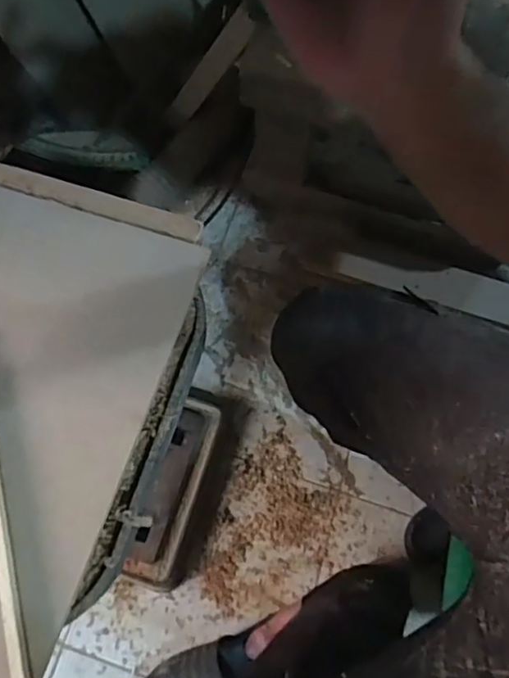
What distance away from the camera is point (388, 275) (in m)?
0.849

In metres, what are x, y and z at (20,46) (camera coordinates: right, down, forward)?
(-0.395, -0.497, 0.926)

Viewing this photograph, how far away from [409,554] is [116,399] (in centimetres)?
60.4

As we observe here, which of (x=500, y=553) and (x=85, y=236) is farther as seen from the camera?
(x=500, y=553)

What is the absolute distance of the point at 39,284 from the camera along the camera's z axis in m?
0.390

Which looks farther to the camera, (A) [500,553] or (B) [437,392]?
(B) [437,392]

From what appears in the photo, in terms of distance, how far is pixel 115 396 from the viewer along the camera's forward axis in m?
0.360

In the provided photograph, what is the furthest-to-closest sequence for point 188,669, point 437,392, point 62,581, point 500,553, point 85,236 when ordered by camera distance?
1. point 188,669
2. point 437,392
3. point 500,553
4. point 85,236
5. point 62,581

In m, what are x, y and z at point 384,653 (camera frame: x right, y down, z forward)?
(0.107, 0.258, 0.493)

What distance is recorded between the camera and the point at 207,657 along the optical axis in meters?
0.764

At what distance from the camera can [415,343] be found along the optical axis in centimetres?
52.7

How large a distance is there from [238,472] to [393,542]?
0.794 feet

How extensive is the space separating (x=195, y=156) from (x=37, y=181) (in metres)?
0.560

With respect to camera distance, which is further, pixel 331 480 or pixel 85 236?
pixel 331 480

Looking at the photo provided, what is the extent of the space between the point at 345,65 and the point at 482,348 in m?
0.373

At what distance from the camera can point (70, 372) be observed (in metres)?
0.365

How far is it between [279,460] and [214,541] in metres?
0.146

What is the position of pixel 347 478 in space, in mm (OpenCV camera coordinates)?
(138, 204, 869)

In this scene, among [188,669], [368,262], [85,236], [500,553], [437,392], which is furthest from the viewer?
[368,262]

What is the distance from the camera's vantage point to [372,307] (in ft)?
1.938

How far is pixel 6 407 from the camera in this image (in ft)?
1.174

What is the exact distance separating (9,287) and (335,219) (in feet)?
2.164

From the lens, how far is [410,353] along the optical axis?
528mm
